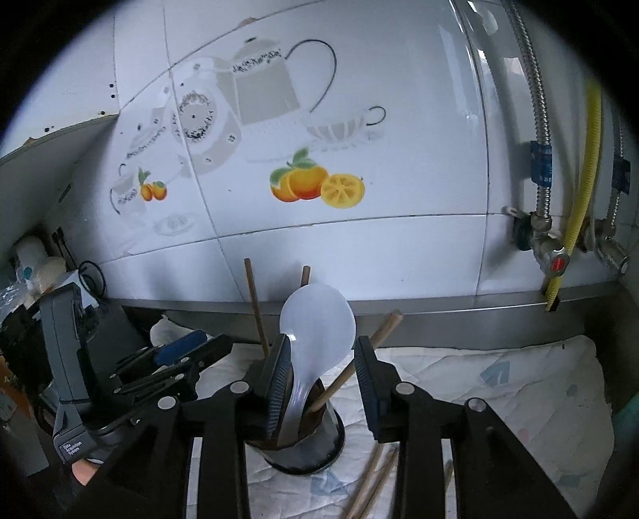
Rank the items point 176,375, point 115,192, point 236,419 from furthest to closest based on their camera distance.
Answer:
point 115,192 > point 176,375 > point 236,419

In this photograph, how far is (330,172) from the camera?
23.5cm

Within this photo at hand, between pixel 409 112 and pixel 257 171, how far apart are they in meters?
0.17

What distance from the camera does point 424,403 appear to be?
6.9 centimetres

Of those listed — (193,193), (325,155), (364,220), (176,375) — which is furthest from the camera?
(193,193)

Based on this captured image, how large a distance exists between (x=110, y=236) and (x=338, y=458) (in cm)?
57.0

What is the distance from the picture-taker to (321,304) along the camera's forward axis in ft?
0.75

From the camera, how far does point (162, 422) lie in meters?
0.05

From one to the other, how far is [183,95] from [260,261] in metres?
0.25

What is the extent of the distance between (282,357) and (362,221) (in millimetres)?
194

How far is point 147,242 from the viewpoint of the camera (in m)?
0.35

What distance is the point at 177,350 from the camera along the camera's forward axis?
0.20 meters

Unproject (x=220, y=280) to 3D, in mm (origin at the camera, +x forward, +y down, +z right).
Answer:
(356, 9, -153)

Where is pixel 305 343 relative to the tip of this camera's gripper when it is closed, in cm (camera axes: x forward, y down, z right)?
(10.5, 3.2, -1.5)

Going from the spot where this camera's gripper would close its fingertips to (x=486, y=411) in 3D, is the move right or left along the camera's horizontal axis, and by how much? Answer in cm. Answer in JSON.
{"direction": "right", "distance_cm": 5.6}

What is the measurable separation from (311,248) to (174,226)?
0.702 feet

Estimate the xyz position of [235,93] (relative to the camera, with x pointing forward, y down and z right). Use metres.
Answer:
(0.200, -0.195, -0.091)

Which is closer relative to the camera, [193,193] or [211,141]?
[211,141]

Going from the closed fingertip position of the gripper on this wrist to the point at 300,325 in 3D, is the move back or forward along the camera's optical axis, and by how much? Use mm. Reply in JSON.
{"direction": "forward", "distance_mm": 106}

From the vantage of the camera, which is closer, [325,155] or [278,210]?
[325,155]

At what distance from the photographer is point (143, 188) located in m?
0.29

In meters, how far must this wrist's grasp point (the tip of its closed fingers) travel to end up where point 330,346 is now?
0.11

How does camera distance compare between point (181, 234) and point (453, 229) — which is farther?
point (181, 234)

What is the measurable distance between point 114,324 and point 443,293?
56.0 centimetres

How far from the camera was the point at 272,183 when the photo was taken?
25.5cm

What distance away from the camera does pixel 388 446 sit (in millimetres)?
238

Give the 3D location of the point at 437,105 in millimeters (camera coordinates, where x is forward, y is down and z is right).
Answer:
(172, -159, 112)
